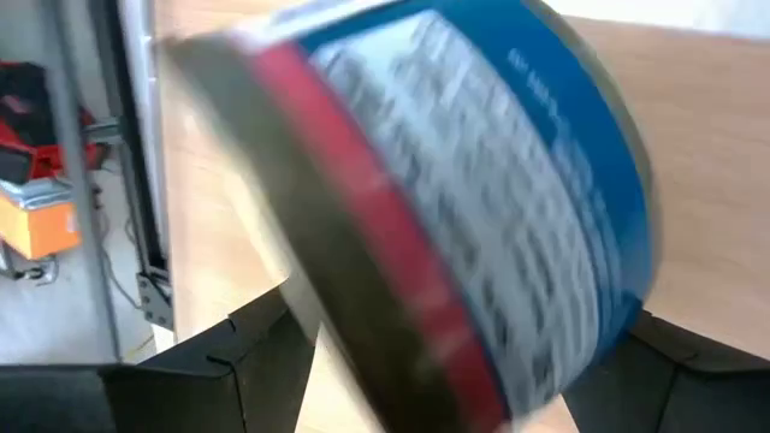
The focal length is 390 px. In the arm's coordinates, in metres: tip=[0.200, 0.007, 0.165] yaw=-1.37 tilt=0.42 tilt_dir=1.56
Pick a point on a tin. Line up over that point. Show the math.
Tin: at (483, 206)
Spot straight below the gripper: (439, 270)
Error right in the image ≈ 0.022 m
Error up in the image ≈ 0.035 m
Image right, in the arm's axes = (cos(yaw), sin(yaw)) = (cos(-1.37), sin(-1.37)) = (0.199, -0.980)
Image up, in the arm's axes = (-sin(yaw), cos(yaw)) = (0.980, 0.199)
Move = error right × image right + error up × image up = 0.022 × (0.199, -0.980) + 0.035 × (0.980, 0.199) = (0.039, -0.015) m
Goal = tip + move = (0.200, 0.007) + (0.039, -0.015) = (0.239, -0.008) m
Length of the move = √(0.039² + (-0.015)²) = 0.042 m
Lined up to begin with (within 0.02 m)? 0.042 ≥ 0.02, so no
